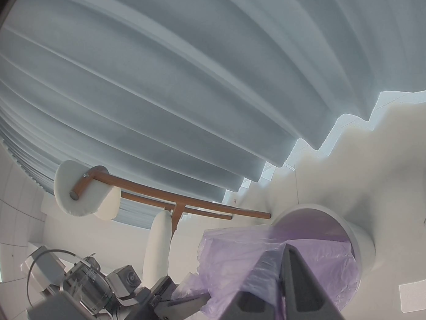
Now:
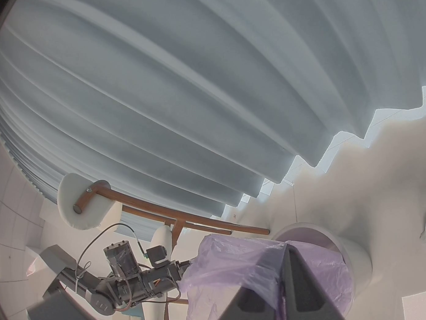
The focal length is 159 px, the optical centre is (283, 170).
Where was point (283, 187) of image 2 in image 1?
[284, 171]
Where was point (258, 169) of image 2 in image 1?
[260, 152]
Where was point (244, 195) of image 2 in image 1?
[245, 180]
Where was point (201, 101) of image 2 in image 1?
[200, 81]
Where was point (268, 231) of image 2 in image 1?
[269, 214]
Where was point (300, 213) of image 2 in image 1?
[302, 197]
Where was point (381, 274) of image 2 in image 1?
[383, 259]
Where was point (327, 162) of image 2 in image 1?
[330, 145]
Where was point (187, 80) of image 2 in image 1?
[187, 59]
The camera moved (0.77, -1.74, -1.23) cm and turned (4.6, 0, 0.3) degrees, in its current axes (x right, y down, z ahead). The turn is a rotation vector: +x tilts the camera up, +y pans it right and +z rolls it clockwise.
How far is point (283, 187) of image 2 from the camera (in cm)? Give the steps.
In image 1: (284, 171)
Lens distortion: small
With the camera's turn undone = (284, 171) rotated by (-4.6, 0, -0.3) degrees = (284, 184)
Shift in y = 184 - 187 = -3 px, too small to triangulate
Depth ≈ 76.9 cm
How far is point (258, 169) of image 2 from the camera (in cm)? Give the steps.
In image 1: (260, 152)
Lens distortion: small
With the camera's turn undone = (260, 152) rotated by (-4.6, 0, -0.3) degrees = (260, 165)
Shift in y = 165 - 169 = -4 px, too small to triangulate
Depth ≈ 64.5 cm
